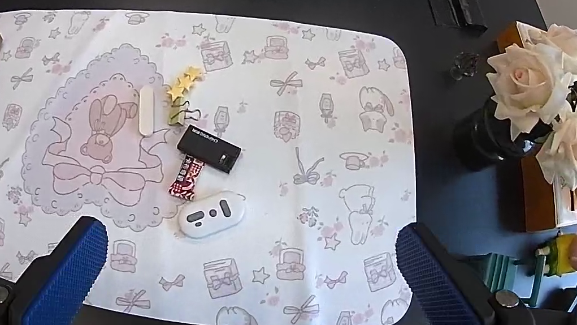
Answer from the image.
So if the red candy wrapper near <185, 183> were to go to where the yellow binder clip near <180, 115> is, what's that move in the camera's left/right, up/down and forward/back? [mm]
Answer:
10 mm left / 76 mm up / 29 mm forward
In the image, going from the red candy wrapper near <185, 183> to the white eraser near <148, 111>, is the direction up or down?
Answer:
Up
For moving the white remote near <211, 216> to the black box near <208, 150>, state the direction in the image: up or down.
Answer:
Up
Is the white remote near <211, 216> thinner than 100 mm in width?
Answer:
Yep
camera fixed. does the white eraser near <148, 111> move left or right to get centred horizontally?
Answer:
Right
